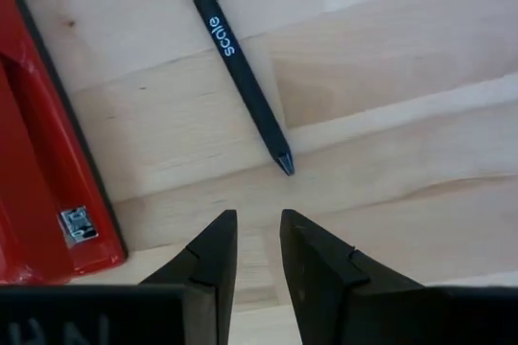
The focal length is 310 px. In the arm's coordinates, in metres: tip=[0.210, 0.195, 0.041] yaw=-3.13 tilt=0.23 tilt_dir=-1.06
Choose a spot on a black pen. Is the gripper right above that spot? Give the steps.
Black pen: pixel (237, 63)
Going straight down, the gripper lands at: (261, 196)
Offset right in the picture ≈ -0.012 m
Offset up in the picture ≈ 0.065 m
Picture right, in the arm's axes = (cos(yaw), sin(yaw)) = (cos(-3.13), sin(-3.13)) = (-1.000, -0.012)
Picture up, in the arm's axes = (-sin(yaw), cos(yaw)) = (0.012, -1.000)
Move = offset right · picture right + offset up · picture up = -0.012 · (-1.000, -0.012) + 0.065 · (0.012, -1.000) = (0.013, -0.065) m
Goal = tip + move = (0.210, 0.195) + (0.013, -0.065) = (0.223, 0.130) m
Length of the move = √(0.013² + (-0.065)²) = 0.066 m
Lined up (within 0.02 m)? 0.066 ≥ 0.02, so no
